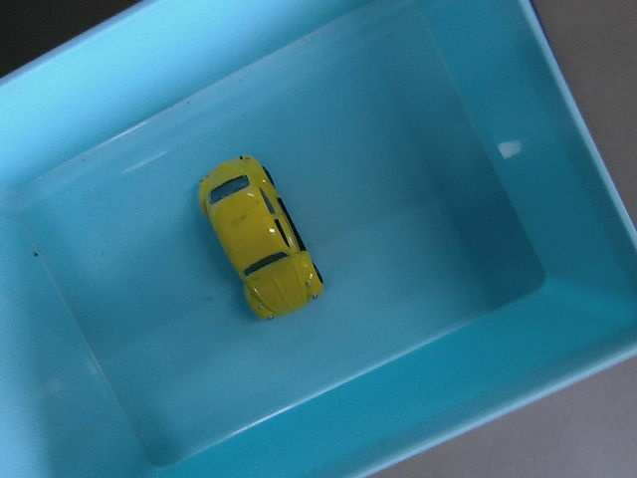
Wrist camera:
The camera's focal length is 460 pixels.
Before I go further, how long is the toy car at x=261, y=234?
About 10.5 cm.
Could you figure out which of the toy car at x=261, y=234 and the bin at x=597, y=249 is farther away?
The toy car.
